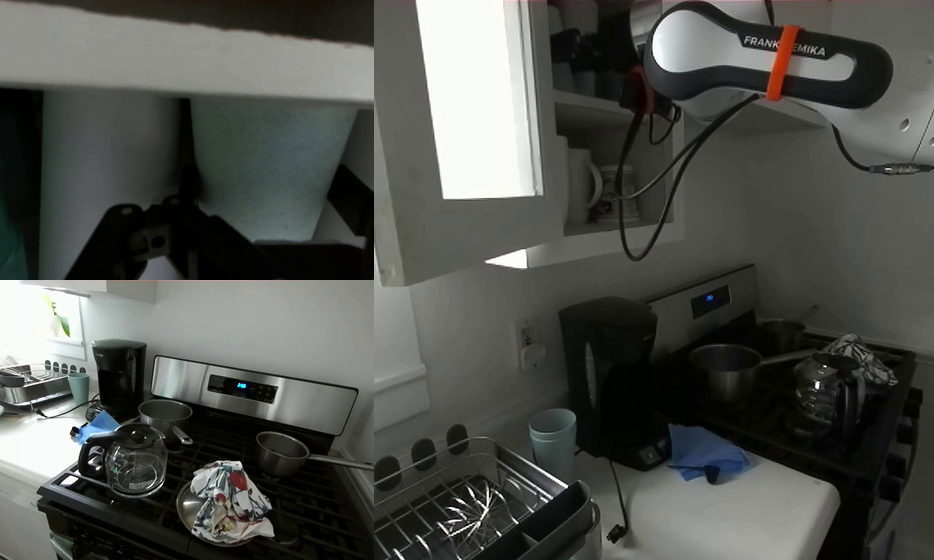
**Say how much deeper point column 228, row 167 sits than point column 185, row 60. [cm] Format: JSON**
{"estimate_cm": 5.1}

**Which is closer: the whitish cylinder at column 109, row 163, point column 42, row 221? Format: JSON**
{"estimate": "whitish cylinder at column 109, row 163"}

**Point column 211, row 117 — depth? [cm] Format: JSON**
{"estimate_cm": 12.2}

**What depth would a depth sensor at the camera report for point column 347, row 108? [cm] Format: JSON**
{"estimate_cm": 10.8}

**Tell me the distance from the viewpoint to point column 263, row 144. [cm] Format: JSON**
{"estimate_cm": 11.4}

